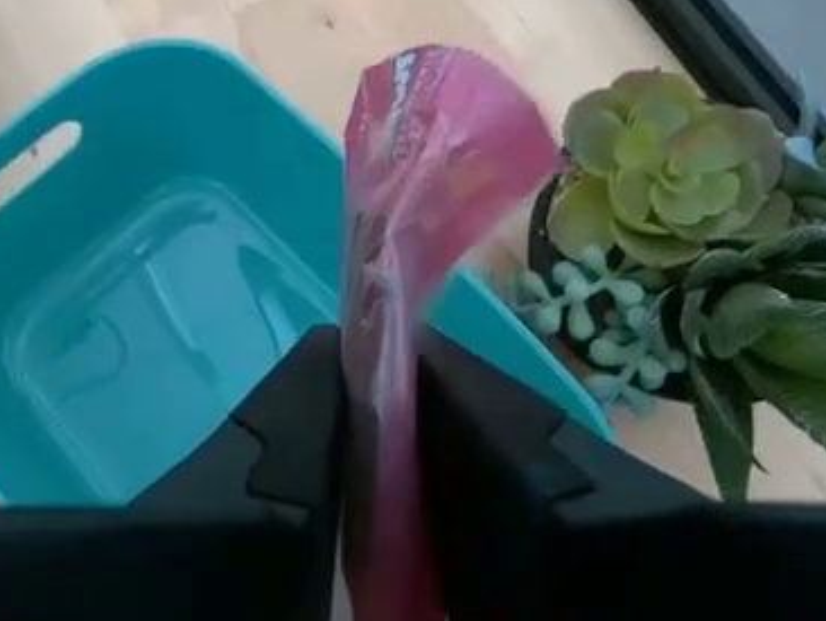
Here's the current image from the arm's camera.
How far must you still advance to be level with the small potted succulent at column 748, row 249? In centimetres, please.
approx. 9.0 centimetres

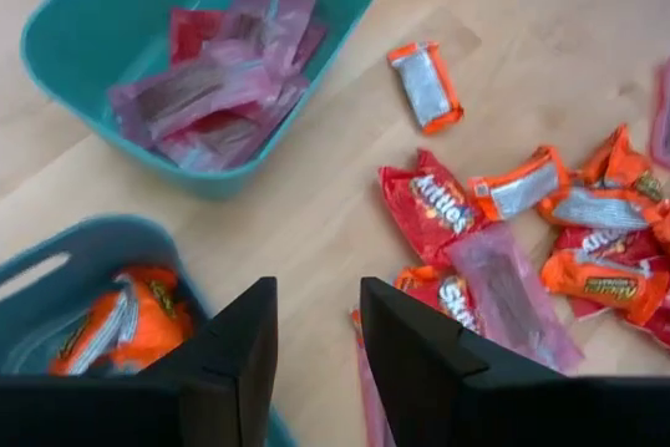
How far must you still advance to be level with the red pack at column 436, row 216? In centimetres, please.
approx. 17.3 centimetres

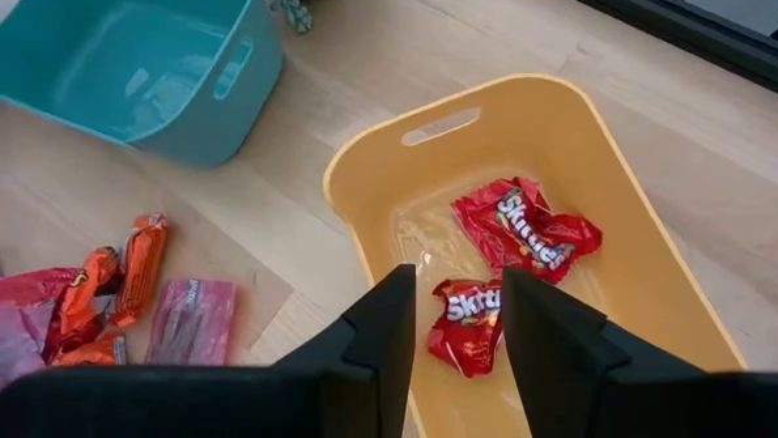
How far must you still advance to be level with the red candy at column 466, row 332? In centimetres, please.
approx. 10.5 centimetres

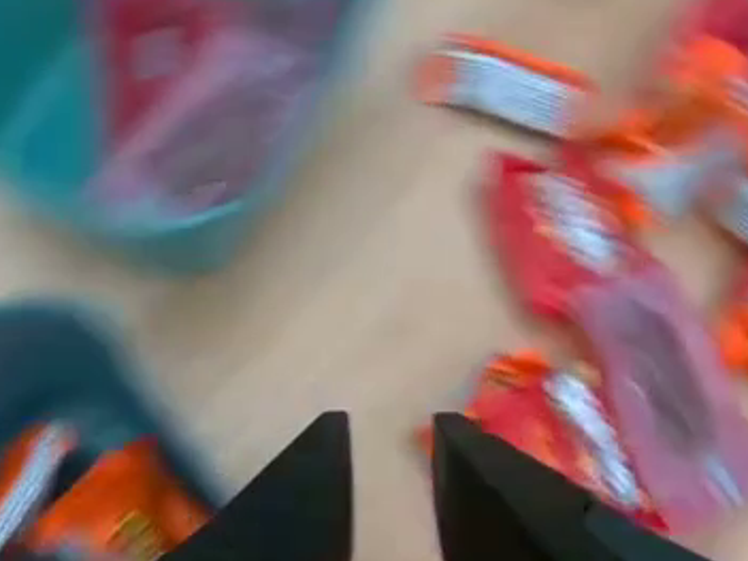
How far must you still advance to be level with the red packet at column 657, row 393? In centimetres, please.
approx. 17.7 centimetres

